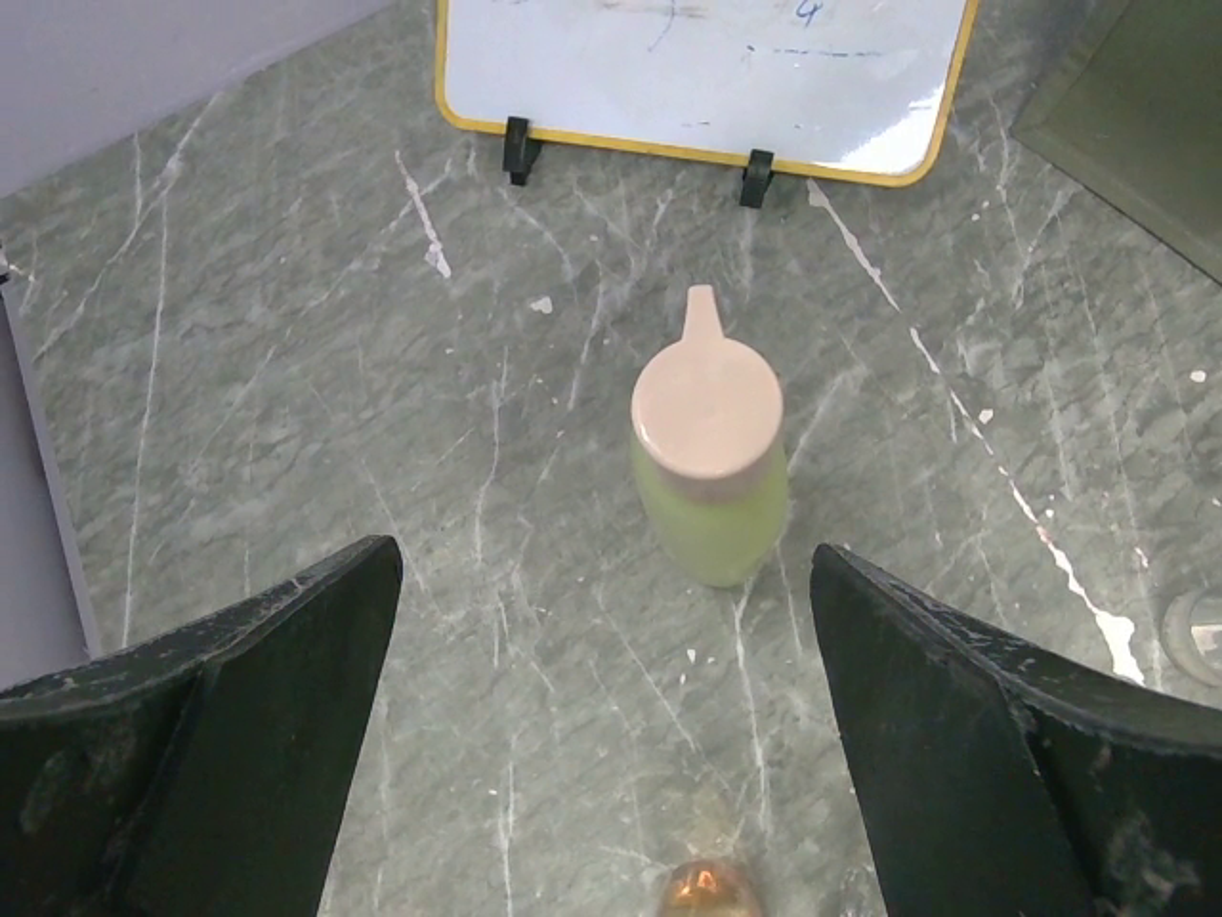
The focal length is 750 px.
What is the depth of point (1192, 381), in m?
0.396
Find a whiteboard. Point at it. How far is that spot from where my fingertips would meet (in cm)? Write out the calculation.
Where the fingertips would meet: pixel (615, 558), depth ≈ 14.9 cm
Whiteboard: pixel (837, 86), depth ≈ 41.1 cm
Forward = object depth - fingertip depth = 41.1 - 14.9 = 26.2 cm
Right of the fingertips ≈ 12.5 cm
Down from the fingertips ≈ -22.7 cm
Total distance = sqrt(forward^2 + right^2 + down^2) = sqrt(26.2^2 + 12.5^2 + (-22.7)^2) = 36.9 cm
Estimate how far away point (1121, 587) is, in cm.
37.5
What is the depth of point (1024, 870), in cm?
7.3
